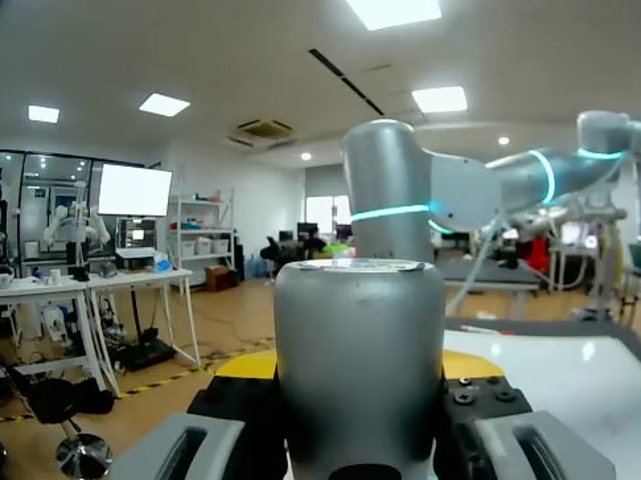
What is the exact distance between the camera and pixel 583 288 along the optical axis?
9.561ft

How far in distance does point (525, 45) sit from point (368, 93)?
187.6 centimetres

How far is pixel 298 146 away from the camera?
4827 mm

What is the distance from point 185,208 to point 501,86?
4.97 m

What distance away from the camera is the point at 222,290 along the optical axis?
4.35m

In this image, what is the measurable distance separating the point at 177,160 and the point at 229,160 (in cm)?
105.5

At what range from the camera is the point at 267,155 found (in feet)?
17.29

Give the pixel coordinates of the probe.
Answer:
[358,303]

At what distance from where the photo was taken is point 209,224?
478.7 centimetres

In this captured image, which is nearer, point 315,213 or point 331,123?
point 331,123

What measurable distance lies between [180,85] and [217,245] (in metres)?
2.78

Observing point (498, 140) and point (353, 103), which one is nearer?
point (353, 103)

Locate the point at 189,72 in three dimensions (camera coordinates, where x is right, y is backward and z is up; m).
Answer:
(-1.456, -2.334, 1.716)

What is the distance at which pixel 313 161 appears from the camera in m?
5.62

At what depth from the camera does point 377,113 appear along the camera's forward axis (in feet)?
11.42

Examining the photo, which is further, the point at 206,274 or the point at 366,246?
the point at 206,274

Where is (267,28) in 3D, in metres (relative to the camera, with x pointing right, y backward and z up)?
(-0.515, -1.799, 1.715)

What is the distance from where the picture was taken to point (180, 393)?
1.46 meters
